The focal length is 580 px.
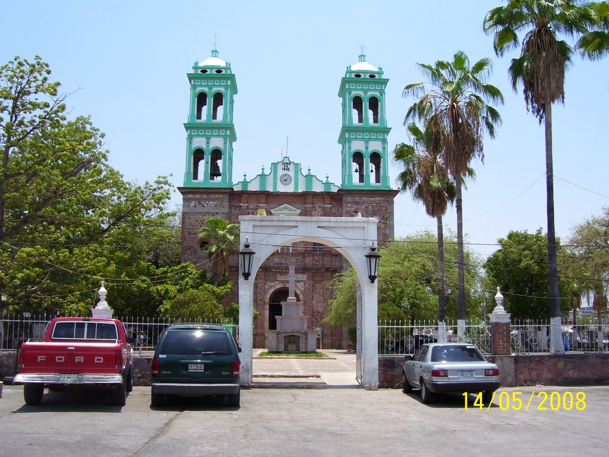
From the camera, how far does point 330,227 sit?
50.8 ft

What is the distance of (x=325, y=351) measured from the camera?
36969 millimetres

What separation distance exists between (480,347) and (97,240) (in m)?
15.5

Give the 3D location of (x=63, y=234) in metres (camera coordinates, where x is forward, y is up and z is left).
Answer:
(21.38, -0.21, 8.87)

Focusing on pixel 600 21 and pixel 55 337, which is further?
pixel 600 21

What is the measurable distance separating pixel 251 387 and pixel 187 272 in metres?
20.2

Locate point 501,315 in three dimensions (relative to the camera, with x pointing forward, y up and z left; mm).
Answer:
(15492, -2323, -5257)

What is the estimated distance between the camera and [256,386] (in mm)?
15000

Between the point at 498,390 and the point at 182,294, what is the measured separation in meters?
20.7

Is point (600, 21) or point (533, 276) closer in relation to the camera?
point (600, 21)

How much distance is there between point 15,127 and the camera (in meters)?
20.0

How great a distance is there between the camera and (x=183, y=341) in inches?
428

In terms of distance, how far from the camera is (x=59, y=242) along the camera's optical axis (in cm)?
2131

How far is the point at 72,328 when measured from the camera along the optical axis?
12078 millimetres

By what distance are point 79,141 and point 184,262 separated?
16086 millimetres

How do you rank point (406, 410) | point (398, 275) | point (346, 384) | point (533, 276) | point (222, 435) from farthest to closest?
point (533, 276)
point (398, 275)
point (346, 384)
point (406, 410)
point (222, 435)

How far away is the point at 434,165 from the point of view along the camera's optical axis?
987 inches

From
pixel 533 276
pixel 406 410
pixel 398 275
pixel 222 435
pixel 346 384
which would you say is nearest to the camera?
pixel 222 435

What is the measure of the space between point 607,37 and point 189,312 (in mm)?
22423

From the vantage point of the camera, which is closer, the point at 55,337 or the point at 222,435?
the point at 222,435

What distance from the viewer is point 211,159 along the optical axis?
4034 centimetres

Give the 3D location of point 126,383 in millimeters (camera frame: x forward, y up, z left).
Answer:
(12586, -3356, 3858)

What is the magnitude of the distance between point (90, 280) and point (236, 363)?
41.2 feet
